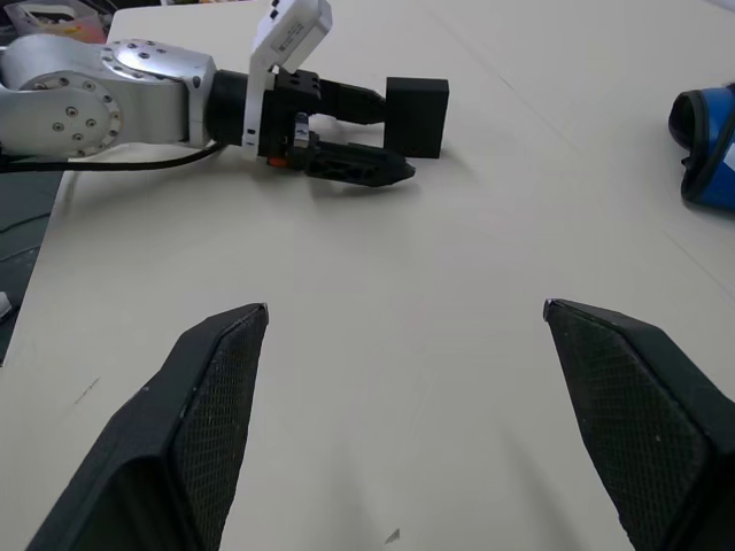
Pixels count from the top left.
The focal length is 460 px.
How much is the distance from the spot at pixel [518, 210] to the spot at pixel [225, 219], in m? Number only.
0.199
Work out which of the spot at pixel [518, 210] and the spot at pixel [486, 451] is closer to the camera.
spot at pixel [486, 451]
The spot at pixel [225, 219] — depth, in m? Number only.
0.301
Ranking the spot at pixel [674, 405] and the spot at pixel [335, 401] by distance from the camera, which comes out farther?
spot at pixel [335, 401]
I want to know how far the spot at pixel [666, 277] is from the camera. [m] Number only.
0.275
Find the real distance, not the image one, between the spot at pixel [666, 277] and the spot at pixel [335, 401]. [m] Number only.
0.217
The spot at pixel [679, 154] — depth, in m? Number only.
0.362
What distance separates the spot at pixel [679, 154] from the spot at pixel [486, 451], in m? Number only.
0.316
